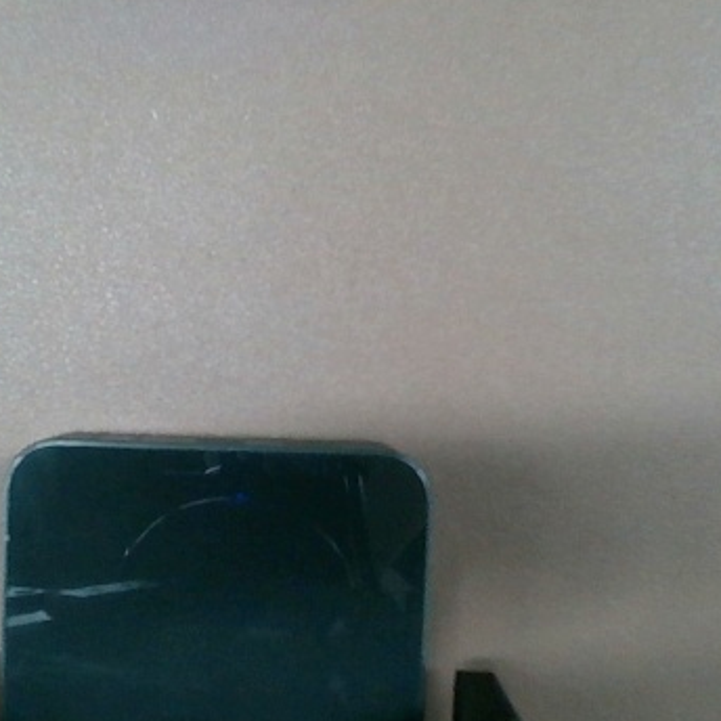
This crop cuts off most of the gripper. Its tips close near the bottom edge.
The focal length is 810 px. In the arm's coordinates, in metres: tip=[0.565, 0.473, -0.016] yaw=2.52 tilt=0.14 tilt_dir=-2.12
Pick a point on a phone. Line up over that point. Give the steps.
Phone: at (212, 654)
Where the gripper would land: (222, 690)
Offset right in the image ~ 0.000 m
Offset up in the image ~ 0.014 m
Image right, in the arm's axes = (cos(yaw), sin(yaw)) = (cos(2.52), sin(2.52)) = (-0.813, 0.582)
Image up, in the arm's axes = (-sin(yaw), cos(yaw)) = (-0.582, -0.813)
Move = offset right * image right + offset up * image up = 0.000 * (-0.813, 0.582) + 0.014 * (-0.582, -0.813) = (-0.008, -0.011) m
Target = tip + move = (0.565, 0.473) + (-0.008, -0.011) = (0.557, 0.462) m
Distance to move = sqrt((-0.008)**2 + (-0.011)**2) = 0.014 m
Already lined up (within 0.02 m)? 0.014 < 0.02, so yes
